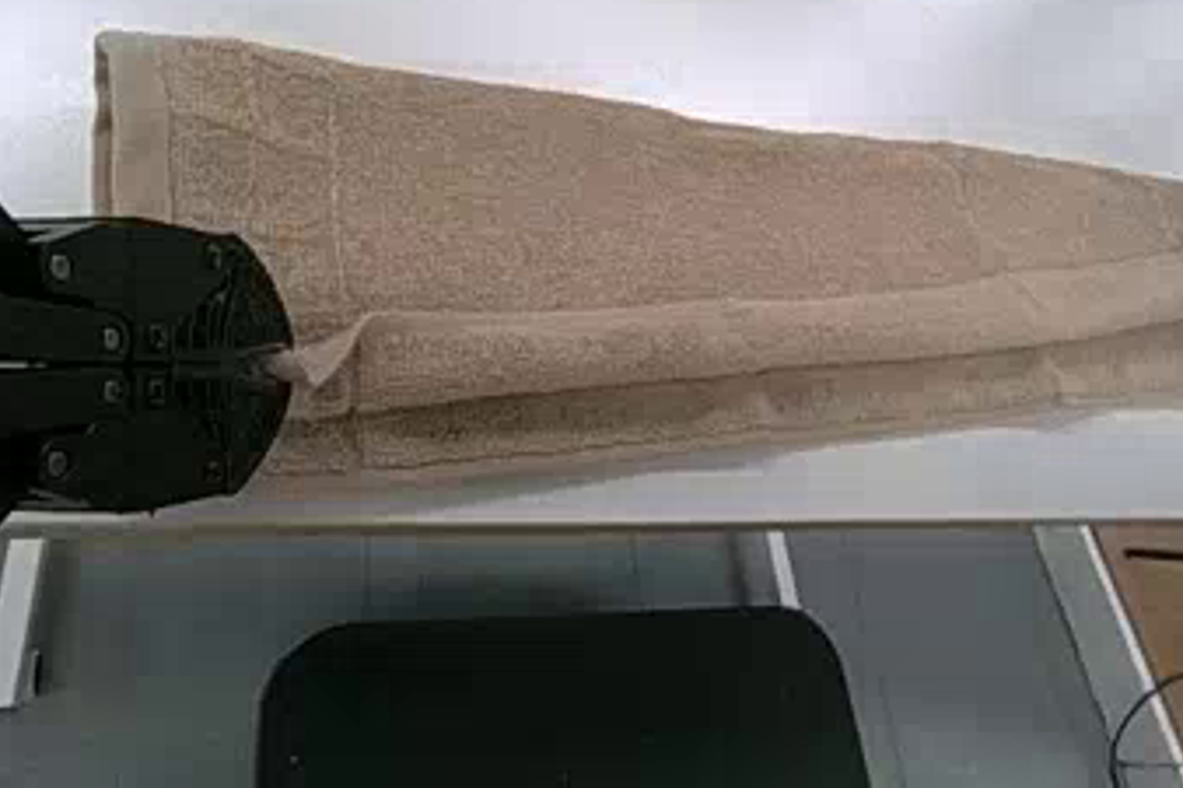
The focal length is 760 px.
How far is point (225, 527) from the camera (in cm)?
20.9
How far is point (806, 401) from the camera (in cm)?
31.2
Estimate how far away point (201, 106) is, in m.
0.26
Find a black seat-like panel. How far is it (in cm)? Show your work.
Pixel: (561, 698)
Edge pixels: (264, 696), (848, 696)
Span in the image = 848 − 264 = 584 px
True span ≈ 57.4 cm
Depth = focal length × true span / span in the image = 760 × 57.4 / 584 = 74.7 cm
